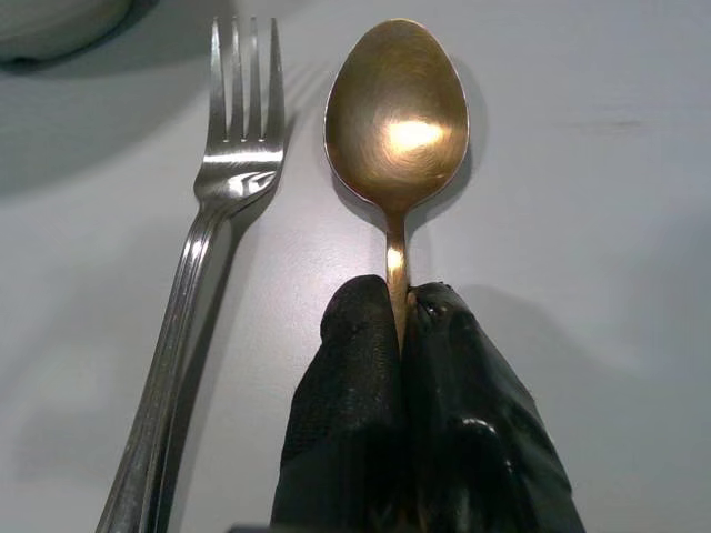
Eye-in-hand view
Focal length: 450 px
Query: Measure the silver fork at (x=217, y=221) to the point at (x=243, y=201), straight line. Roughly is fine.
Result: 9 mm
Query: How far is the gold spoon at (x=397, y=122) from me, looking through this camera? Roughly is fine.
Result: 116 mm
Query: Give the depth of the silver fork at (x=217, y=221) relative to the camera. Roughly is fine.
Result: 120 mm
Query: Report the point-to-point distance between the point at (x=52, y=334) and the gold spoon at (x=397, y=122). Roughly is fine.
Result: 106 mm
Query: What depth would a depth sensor at the camera report for the point at (x=262, y=122)? Roughly is fine.
Result: 134 mm
Query: What's the straight distance from the point at (x=262, y=122) over to the point at (x=109, y=179)? Roughly is fine.
Result: 51 mm
Query: Does the point at (x=384, y=303) lie beyond 100 mm of the camera?
Result: no
Query: Tell me if the point at (x=402, y=100) is nearer to the camera than 60 mm.
Result: no
